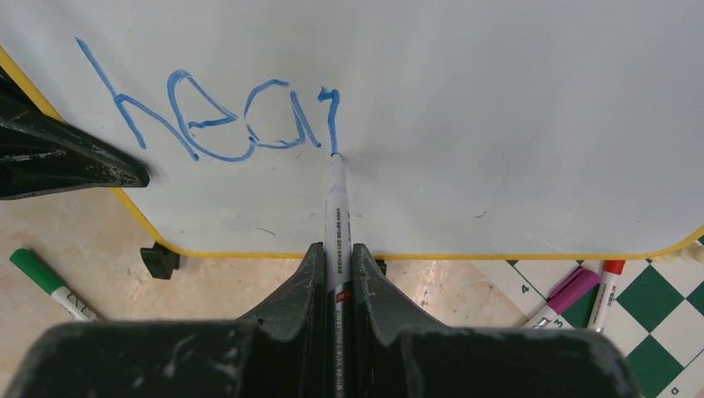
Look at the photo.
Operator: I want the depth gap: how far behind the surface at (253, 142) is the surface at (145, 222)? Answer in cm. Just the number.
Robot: 5.2
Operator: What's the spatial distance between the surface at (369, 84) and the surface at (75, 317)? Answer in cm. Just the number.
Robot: 29.4
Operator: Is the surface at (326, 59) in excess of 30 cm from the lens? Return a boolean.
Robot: False
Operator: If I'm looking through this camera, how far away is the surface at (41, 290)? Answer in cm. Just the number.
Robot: 27.8
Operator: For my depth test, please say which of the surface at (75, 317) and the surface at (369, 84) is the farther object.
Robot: surface at (75, 317)
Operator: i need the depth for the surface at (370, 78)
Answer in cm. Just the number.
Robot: 14.2
